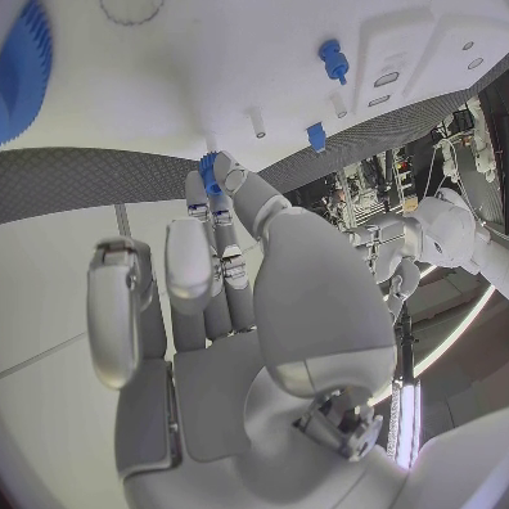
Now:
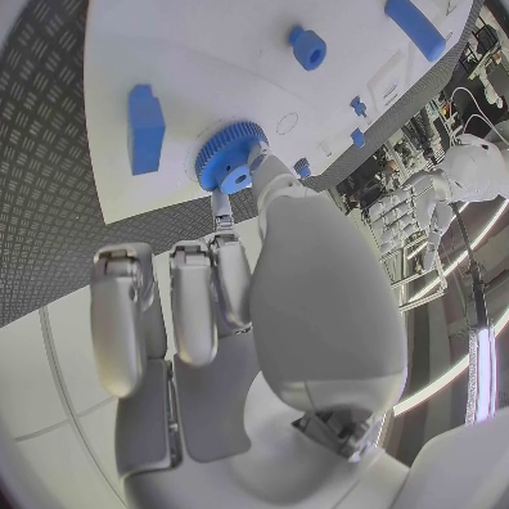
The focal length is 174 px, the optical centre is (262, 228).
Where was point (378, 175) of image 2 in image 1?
[325, 199]
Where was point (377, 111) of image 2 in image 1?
[355, 107]
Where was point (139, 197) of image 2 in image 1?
out of view
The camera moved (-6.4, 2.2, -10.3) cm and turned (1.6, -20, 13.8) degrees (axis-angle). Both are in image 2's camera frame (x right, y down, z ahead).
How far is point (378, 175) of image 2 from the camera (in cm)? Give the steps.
Same point in image 1: (325, 199)
Lens distortion: too large to triangulate
Estimated depth ~ 152.1 cm
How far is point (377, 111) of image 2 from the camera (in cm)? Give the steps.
Same point in image 1: (355, 107)
Lens distortion: too large to triangulate
Estimated depth ~ 23.5 cm
